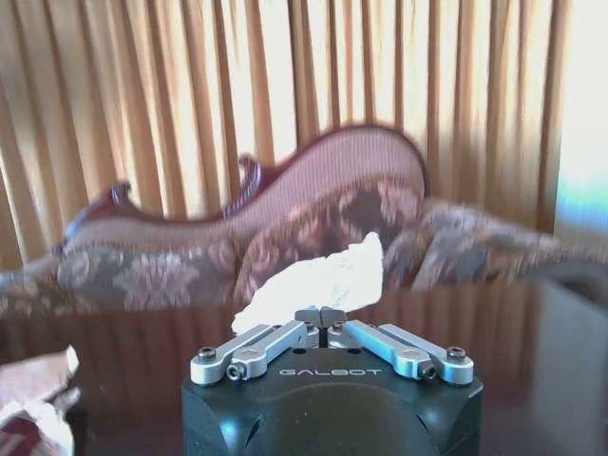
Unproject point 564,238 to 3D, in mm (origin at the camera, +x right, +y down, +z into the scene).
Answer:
(1307, 42, 1830)

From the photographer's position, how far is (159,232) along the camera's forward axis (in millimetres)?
1617

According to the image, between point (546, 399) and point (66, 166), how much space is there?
95.83 inches

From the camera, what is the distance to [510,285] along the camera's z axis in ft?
1.687

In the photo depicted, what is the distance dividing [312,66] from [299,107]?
0.774ft

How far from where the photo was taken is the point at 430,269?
99.1 cm

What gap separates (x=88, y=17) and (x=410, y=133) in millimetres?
1857

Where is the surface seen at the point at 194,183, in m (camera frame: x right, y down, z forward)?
(-0.616, -0.271, 2.150)

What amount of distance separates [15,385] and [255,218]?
1.346 meters

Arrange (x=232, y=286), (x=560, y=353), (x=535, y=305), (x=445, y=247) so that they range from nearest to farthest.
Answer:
(x=560, y=353), (x=535, y=305), (x=445, y=247), (x=232, y=286)

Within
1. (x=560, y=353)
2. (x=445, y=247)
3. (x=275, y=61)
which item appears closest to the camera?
(x=560, y=353)

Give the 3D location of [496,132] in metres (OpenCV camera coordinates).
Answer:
(1.164, -0.585, 2.203)

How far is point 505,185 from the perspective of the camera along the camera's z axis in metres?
2.272

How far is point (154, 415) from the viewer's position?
30.4cm

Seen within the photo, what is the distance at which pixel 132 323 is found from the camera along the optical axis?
46.1 cm

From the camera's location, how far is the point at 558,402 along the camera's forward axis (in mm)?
296

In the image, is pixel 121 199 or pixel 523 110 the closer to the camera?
pixel 121 199

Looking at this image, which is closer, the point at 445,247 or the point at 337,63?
the point at 445,247

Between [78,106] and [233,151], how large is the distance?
0.880 meters

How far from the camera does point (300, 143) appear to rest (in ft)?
6.842

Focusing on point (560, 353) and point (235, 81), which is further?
point (235, 81)

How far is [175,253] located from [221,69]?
3.661 ft

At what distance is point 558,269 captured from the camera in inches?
33.25
